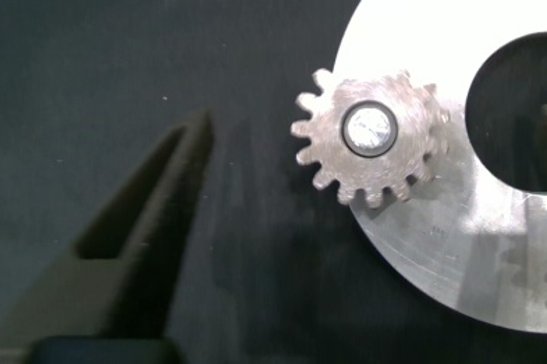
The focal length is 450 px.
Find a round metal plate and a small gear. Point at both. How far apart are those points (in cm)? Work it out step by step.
Round metal plate: pixel (476, 239), depth ≈ 14.1 cm
Small gear: pixel (377, 117), depth ≈ 12.5 cm
Gap in the image plane ≈ 4.9 cm
Depth gap = 14.1 - 12.5 = 1.6 cm
Total distance = √(gap in the image plane² + depth gap²) = √(4.9² + 1.6²) = 5.2 cm
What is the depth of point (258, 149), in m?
0.159
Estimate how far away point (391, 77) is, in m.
0.126
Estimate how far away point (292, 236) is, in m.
0.158
